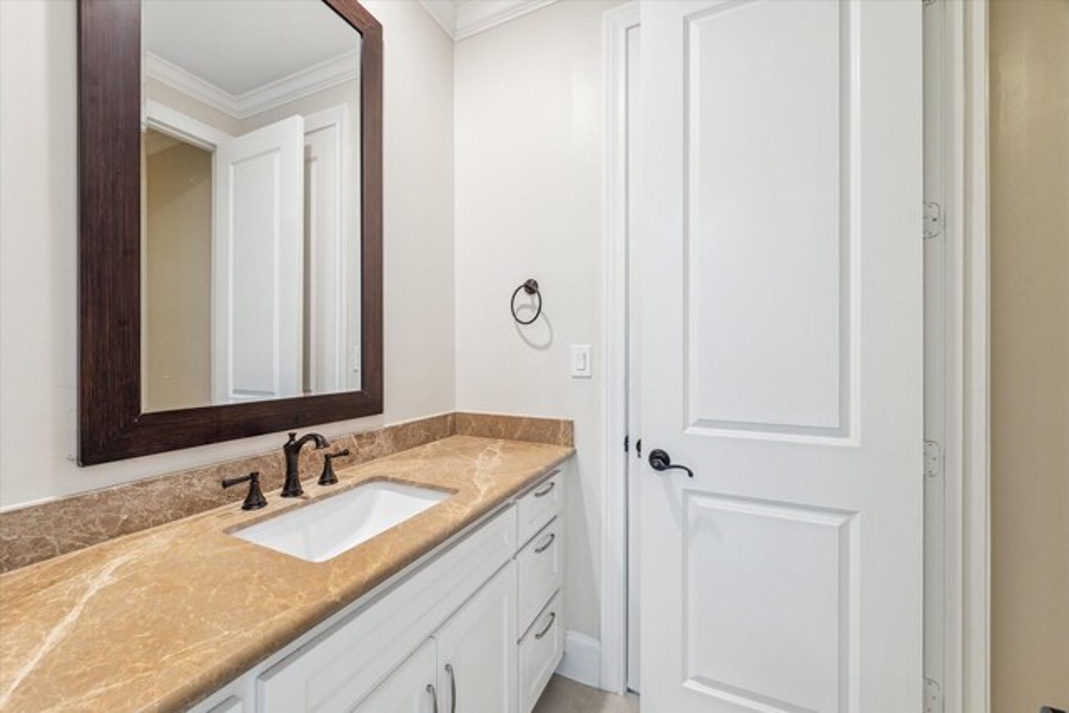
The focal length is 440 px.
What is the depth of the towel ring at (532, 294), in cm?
179.2
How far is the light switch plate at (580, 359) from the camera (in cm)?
171.6
